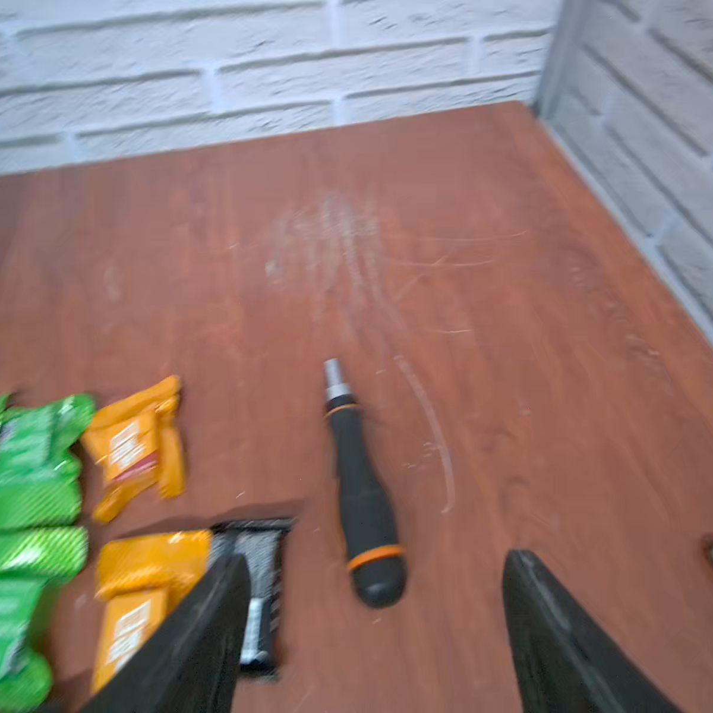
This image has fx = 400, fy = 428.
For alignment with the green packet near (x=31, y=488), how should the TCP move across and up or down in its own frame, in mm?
left 226 mm and down 98 mm

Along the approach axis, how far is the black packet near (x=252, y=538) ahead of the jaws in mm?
around 100 mm

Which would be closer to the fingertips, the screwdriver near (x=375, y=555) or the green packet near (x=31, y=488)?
the screwdriver

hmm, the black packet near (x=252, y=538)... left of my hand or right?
left

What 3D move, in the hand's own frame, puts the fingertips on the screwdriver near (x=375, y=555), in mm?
left 5 mm, down 101 mm and forward 86 mm

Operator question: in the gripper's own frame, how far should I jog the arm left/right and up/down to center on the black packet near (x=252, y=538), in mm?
left 77 mm and down 106 mm

